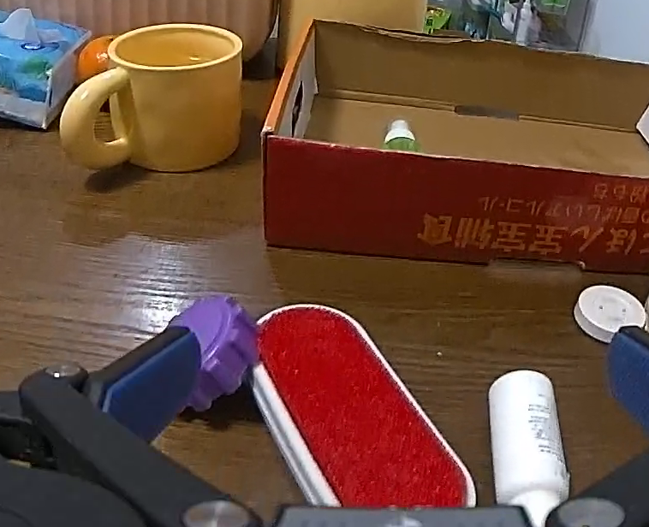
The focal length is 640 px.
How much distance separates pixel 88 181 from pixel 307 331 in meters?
0.221

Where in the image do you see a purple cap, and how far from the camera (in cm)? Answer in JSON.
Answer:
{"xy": [217, 349], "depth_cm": 25.3}

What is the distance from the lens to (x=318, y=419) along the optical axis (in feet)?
0.784

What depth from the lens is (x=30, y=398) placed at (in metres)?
0.089

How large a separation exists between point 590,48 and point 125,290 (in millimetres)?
2003

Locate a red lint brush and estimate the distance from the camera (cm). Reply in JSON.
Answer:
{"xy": [358, 417], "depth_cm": 24.1}

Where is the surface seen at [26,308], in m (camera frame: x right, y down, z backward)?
(-0.158, 0.028, -0.312)

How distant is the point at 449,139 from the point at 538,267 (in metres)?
0.166

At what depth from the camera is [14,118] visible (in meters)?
0.453

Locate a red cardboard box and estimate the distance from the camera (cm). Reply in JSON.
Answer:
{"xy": [520, 216], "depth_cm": 34.2}

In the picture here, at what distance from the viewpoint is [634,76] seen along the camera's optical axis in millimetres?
504

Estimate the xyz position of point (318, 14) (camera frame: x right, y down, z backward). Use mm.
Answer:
(-9, -215, -527)

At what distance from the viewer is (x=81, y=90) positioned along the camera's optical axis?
371 millimetres

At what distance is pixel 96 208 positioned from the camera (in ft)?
1.277

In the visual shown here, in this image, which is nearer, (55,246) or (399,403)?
(399,403)

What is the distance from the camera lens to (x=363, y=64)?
52.4 cm

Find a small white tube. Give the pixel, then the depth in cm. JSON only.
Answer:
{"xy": [529, 435], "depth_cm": 23.8}

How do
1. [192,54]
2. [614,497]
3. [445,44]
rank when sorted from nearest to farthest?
[614,497] < [192,54] < [445,44]

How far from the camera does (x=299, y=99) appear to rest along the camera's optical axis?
456mm

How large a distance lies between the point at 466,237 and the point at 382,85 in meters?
0.229

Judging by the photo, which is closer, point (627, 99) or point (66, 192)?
point (66, 192)

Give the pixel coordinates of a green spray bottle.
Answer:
(401, 137)

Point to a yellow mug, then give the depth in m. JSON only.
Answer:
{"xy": [169, 96], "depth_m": 0.392}
